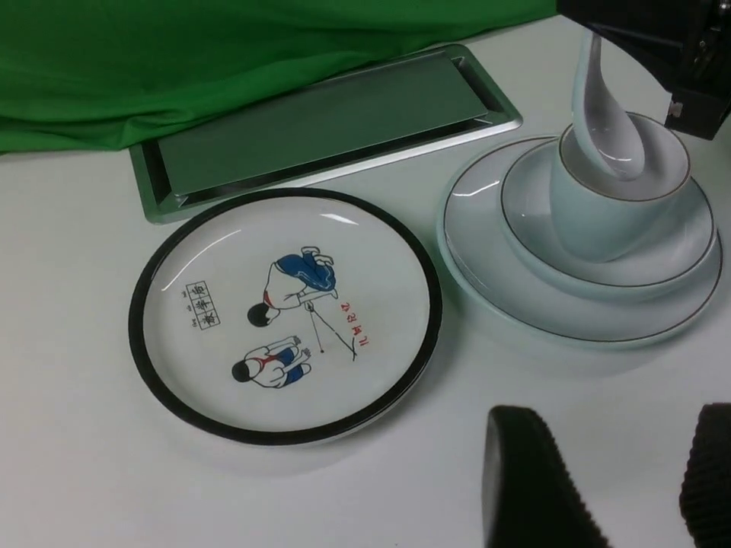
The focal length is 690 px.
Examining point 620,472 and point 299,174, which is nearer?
point 620,472

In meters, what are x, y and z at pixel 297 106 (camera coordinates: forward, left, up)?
(0.559, 0.055, 0.136)

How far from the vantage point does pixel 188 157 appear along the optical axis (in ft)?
1.72

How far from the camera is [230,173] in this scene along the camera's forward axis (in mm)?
513

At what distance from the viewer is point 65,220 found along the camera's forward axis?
489 mm

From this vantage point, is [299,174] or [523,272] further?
[299,174]

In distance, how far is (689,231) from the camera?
16.69 inches

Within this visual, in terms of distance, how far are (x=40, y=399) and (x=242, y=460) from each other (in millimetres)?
129

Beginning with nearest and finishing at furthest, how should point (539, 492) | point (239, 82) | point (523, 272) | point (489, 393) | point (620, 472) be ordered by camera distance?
point (539, 492) < point (620, 472) < point (489, 393) < point (523, 272) < point (239, 82)

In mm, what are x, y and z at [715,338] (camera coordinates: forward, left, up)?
(427, -214, -39)

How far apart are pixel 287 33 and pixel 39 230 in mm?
242

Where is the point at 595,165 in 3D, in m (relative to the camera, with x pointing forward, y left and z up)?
(0.407, -0.134, 0.063)

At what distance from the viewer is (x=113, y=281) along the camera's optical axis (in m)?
0.46

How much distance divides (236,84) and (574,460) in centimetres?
37.6

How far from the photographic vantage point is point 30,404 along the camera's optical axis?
40.0 centimetres

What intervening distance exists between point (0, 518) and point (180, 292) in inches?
6.28

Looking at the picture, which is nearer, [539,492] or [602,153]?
[539,492]

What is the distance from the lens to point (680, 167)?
392 millimetres

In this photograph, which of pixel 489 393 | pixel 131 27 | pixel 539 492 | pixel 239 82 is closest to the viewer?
pixel 539 492

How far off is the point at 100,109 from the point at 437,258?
0.29 m

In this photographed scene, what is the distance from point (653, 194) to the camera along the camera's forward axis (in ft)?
1.29

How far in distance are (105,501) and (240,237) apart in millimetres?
186

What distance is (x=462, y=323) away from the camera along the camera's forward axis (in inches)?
17.07
